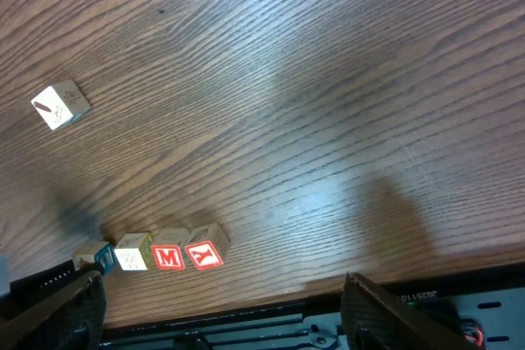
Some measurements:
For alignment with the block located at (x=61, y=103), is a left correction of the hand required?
yes
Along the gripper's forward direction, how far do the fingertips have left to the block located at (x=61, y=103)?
0.193 m
